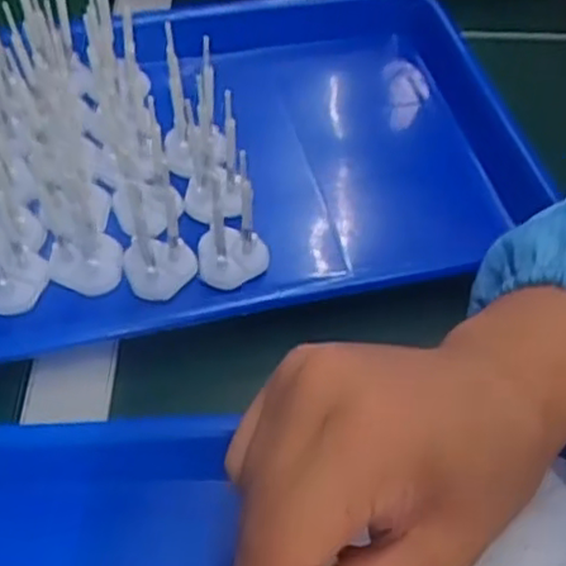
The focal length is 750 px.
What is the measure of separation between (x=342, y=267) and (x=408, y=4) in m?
0.23

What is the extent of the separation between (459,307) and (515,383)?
0.15m

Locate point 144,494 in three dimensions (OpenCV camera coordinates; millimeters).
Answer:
(-60, 93, 324)

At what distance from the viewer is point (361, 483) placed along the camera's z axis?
19.5 centimetres

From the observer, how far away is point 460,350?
0.850 feet

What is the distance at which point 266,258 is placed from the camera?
406mm

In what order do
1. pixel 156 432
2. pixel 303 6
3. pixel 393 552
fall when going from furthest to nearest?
1. pixel 303 6
2. pixel 156 432
3. pixel 393 552

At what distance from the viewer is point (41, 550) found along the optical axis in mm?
309

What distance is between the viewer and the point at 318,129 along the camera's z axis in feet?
1.60

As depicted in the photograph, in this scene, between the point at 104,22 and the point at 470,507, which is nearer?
the point at 470,507

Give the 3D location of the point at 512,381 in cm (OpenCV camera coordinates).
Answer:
(7.6, 3.3, 24.4)

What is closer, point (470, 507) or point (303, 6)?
point (470, 507)

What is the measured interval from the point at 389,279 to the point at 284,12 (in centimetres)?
23.7

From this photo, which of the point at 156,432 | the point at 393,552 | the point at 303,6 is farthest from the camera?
the point at 303,6

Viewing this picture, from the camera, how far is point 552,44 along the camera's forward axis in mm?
565

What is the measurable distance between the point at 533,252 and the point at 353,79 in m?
0.25

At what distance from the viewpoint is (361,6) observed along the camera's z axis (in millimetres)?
536

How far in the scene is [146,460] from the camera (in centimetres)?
32.0

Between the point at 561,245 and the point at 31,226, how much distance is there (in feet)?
0.87

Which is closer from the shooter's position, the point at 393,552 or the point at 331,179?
the point at 393,552

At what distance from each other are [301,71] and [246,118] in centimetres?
7.8

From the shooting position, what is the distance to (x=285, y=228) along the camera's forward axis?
419 mm

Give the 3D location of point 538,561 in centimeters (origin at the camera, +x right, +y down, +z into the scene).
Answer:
(9.7, 10.6, 27.2)
